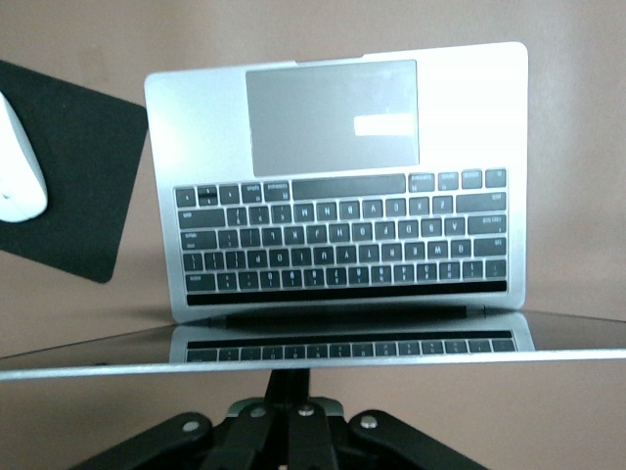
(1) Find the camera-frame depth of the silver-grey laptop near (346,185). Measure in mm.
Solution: 307 mm
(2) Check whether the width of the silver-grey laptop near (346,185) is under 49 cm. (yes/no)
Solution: Yes
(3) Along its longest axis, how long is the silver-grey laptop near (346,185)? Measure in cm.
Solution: 30.0 cm
